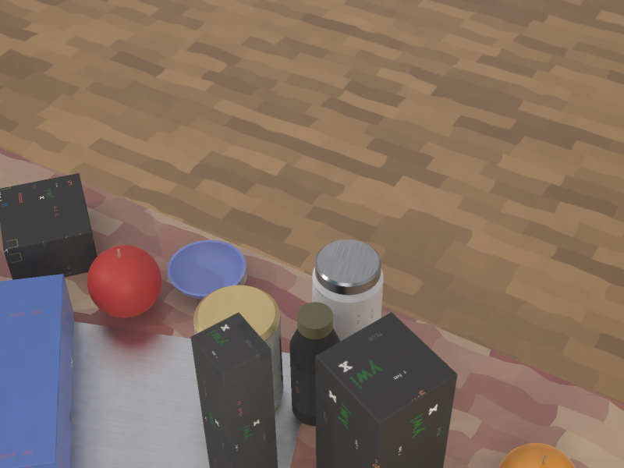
Determine whether the bottle located at 303,356 is positioned at a distance of less than 640 mm from the camera. Return JSON.
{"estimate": false}
What's the distance between point 607,163 and the bowl located at 206,267 (millimetres)? Return JSON.
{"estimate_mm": 1718}
Please estimate how far the jar located at 349,285 lies from the box located at 46,228. Report lengths in millimetres. Return JSON.
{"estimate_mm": 336}
Pick the farther one: the bowl located at 206,267 or the jar located at 349,285. Return JSON.
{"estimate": "bowl"}
What's the z-distance of point 358,318 from the camera (millimetres)? Return JSON.
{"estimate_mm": 875}
